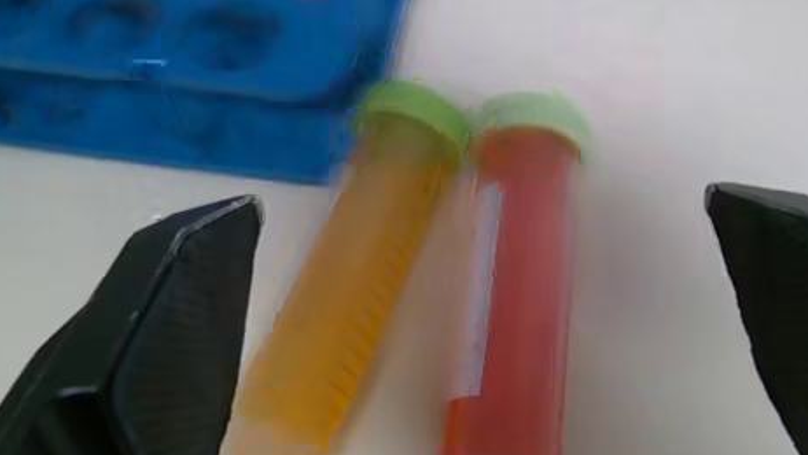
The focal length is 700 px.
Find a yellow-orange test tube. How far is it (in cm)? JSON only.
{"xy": [306, 375], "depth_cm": 16.1}
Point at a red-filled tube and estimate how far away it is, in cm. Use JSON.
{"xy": [508, 394], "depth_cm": 15.6}
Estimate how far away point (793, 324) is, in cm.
8.2
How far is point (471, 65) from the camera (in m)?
0.244
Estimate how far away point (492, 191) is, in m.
0.189
